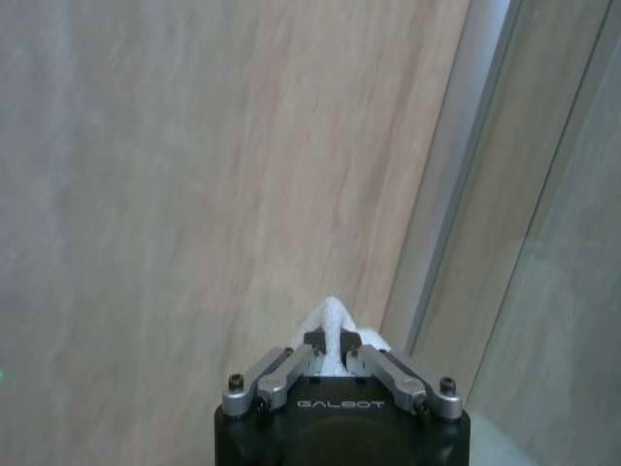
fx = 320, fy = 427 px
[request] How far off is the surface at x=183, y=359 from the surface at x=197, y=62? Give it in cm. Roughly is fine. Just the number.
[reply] 16
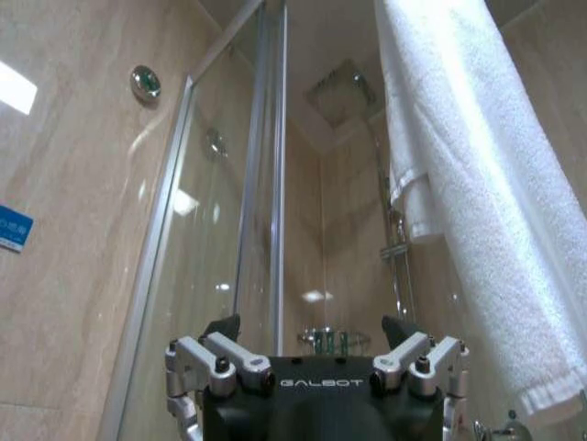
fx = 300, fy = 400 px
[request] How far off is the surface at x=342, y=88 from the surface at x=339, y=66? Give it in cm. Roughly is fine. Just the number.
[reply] 8
